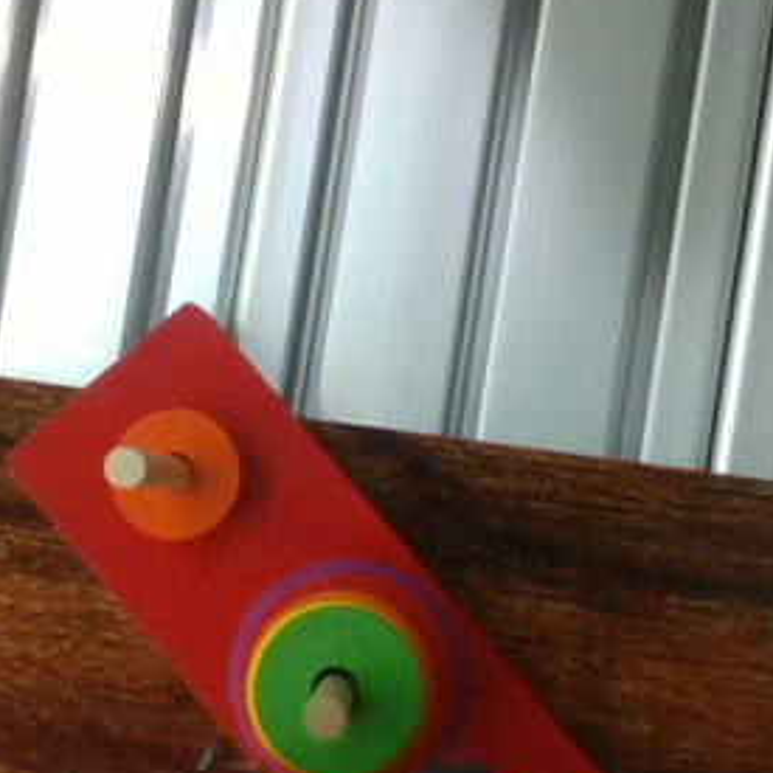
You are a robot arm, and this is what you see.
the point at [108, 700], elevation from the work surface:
0.0 inches.
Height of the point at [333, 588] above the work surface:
1.2 inches.
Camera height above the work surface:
12.0 inches.
